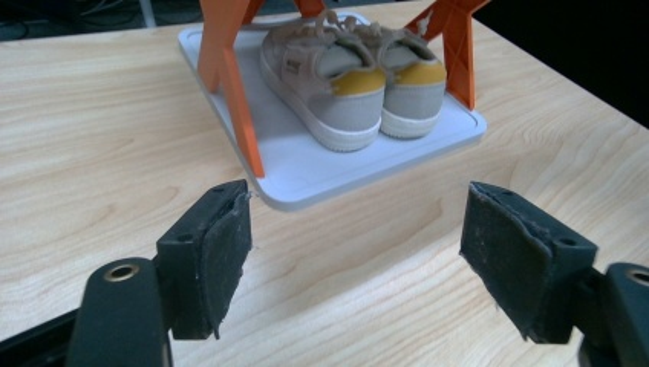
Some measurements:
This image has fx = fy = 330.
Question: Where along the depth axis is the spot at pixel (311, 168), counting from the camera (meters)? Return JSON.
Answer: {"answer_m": 0.265}

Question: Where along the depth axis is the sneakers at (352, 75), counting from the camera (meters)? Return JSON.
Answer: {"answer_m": 0.246}

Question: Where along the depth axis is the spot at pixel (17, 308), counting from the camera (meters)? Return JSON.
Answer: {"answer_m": 0.180}

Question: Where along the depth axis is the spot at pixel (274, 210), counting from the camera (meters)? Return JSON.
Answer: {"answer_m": 0.245}

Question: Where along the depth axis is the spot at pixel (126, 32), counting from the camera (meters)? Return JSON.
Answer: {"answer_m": 0.361}

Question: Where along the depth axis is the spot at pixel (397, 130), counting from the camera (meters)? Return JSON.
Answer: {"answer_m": 0.291}

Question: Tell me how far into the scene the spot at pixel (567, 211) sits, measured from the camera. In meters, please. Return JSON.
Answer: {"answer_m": 0.288}

